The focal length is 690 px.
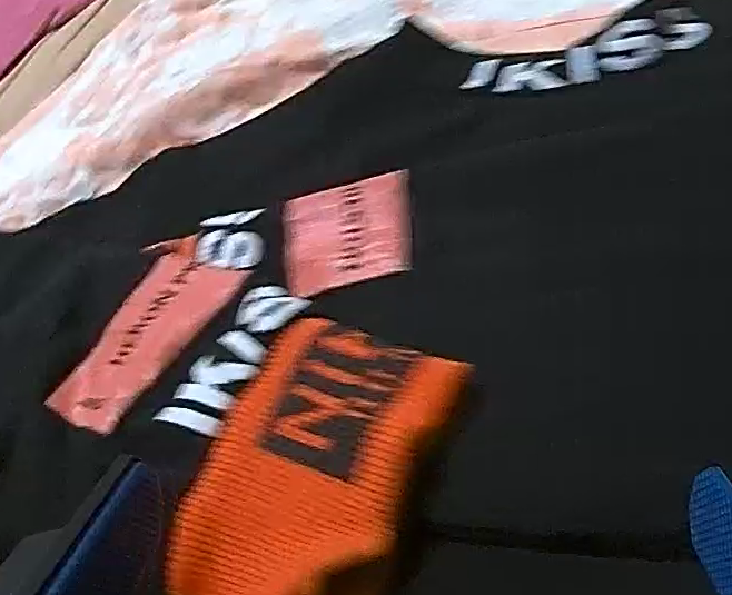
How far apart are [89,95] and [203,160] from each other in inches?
9.72

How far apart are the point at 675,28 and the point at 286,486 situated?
21.1cm

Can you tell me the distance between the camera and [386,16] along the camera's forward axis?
327mm

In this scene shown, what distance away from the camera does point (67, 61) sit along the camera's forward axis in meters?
0.611

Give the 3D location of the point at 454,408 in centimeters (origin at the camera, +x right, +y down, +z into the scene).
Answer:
(2.2, 2.8, 16.7)

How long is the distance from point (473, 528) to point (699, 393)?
0.199 feet

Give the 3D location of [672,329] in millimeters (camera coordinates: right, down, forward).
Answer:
(76, 8, 157)

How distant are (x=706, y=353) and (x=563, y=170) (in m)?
0.082

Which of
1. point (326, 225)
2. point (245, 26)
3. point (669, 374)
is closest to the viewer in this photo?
point (669, 374)

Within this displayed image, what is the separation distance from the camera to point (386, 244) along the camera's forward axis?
218 millimetres

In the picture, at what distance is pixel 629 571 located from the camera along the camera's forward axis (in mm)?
130

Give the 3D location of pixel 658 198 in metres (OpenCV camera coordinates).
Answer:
(0.085, -0.029, 0.185)

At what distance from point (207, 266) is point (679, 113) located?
16.8 cm

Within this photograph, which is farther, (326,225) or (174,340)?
(326,225)

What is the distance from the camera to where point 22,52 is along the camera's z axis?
2.405 feet

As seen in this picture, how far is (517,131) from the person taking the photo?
0.752ft

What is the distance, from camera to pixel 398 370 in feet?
0.562

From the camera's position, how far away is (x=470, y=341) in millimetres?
179

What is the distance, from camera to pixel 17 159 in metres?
0.449

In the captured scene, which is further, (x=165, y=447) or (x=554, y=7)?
(x=554, y=7)

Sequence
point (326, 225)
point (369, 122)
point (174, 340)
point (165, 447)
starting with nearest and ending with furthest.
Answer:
point (165, 447) → point (174, 340) → point (326, 225) → point (369, 122)

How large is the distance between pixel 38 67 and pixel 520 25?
1.891ft

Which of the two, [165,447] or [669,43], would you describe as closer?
[165,447]
